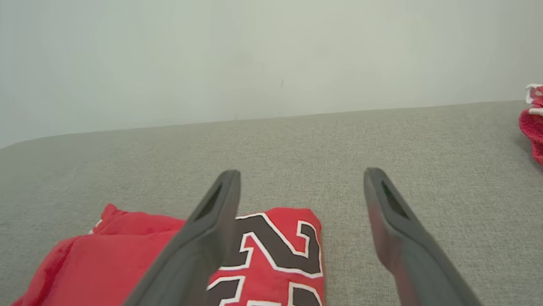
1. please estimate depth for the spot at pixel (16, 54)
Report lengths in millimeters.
Approx. 761 mm.
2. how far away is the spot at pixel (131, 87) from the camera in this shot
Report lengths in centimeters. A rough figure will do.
Approx. 73 cm.
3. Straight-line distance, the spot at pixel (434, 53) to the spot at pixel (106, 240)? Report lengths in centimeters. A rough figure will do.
Approx. 58 cm.
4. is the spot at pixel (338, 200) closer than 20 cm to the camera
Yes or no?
No.
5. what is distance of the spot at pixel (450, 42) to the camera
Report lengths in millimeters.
Approx. 528 mm.
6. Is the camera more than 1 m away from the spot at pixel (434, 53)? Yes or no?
No.
